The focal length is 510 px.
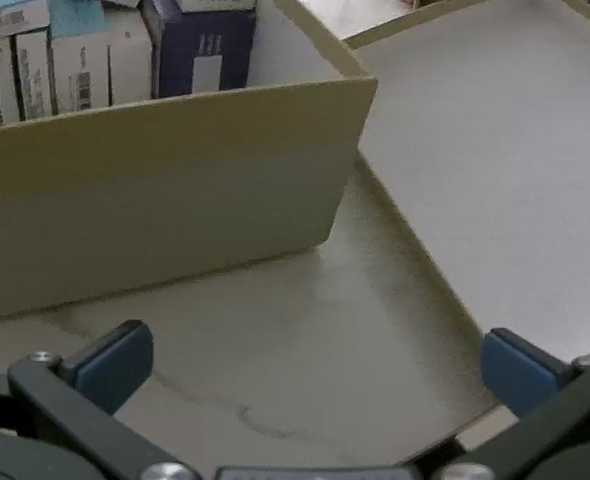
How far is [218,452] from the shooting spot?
8.01 inches

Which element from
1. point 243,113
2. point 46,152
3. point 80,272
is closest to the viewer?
point 46,152

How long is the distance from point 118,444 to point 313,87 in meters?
0.157

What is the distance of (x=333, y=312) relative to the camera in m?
0.264

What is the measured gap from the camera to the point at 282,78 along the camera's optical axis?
11.56 inches

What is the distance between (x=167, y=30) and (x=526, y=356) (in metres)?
0.271

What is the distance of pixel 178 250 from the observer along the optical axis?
236mm

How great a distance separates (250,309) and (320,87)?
4.60 inches

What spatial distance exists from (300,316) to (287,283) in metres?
0.022

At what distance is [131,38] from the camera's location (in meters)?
0.301

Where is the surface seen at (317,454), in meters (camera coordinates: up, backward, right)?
(-0.094, -0.211, 0.009)

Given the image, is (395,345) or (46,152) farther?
(395,345)

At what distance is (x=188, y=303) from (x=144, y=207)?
2.52 inches

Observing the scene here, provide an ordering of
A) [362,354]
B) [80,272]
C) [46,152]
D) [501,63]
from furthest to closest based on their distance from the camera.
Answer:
[501,63], [362,354], [80,272], [46,152]

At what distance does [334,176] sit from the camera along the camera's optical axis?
0.244 meters

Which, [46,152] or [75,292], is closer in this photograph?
[46,152]

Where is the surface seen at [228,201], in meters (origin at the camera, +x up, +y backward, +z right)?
(0.017, -0.225, -0.029)

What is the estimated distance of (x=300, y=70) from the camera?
0.885 ft

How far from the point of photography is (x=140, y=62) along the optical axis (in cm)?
30.8

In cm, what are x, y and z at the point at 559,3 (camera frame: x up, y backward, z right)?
(20.8, -37.7, 23.4)

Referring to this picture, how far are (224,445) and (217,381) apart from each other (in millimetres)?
31

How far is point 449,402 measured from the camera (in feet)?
0.785
